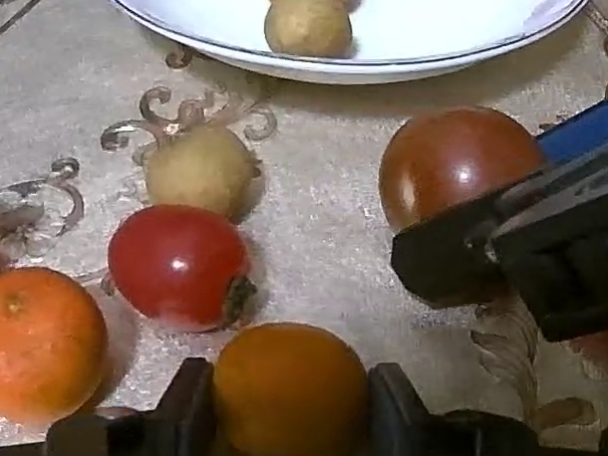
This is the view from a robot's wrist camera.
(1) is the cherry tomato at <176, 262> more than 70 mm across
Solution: No.
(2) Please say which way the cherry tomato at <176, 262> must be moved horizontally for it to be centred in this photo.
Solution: right
